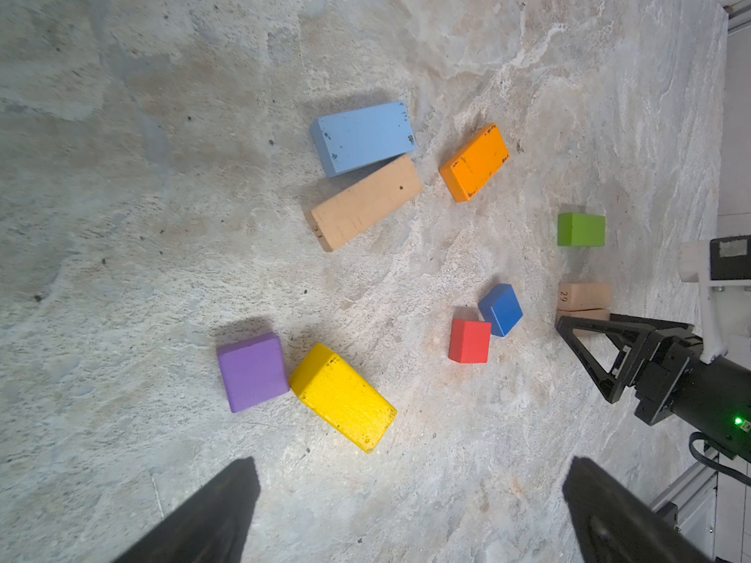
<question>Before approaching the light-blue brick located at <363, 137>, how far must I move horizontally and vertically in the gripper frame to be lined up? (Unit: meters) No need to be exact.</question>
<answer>To center the light-blue brick located at <363, 137> on the tool axis, the gripper moves 0.03 meters left and 0.07 meters up.</answer>
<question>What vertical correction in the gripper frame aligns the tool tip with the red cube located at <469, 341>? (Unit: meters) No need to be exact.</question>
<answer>The TCP, moving up or down in the gripper frame to center on the red cube located at <469, 341>, needs to go 0.06 meters down.</answer>
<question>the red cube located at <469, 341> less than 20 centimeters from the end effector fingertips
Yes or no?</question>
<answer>yes</answer>
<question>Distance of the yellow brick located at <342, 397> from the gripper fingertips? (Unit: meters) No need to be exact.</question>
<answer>0.10 meters in a straight line.</answer>
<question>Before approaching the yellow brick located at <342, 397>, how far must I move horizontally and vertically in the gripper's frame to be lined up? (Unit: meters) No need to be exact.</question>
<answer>The alignment correction needed for the yellow brick located at <342, 397> in the gripper's frame is 0.04 meters left and 0.05 meters down.</answer>
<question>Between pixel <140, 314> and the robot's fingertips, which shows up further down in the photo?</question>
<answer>In the photo, the robot's fingertips appear further down.</answer>
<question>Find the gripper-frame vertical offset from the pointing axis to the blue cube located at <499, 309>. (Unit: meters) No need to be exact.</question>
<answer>The up/down move of the end effector in its own frame that lines it up with the blue cube located at <499, 309> is 0.05 meters down.</answer>
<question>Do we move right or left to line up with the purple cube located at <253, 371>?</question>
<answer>Should be left.</answer>
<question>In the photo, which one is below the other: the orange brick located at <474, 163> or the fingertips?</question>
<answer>In the photo, the fingertips are below the orange brick located at <474, 163>.</answer>
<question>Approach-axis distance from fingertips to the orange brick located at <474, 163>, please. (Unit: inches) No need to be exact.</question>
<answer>Something like 8 inches.</answer>
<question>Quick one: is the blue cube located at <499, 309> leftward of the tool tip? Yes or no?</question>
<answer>no</answer>
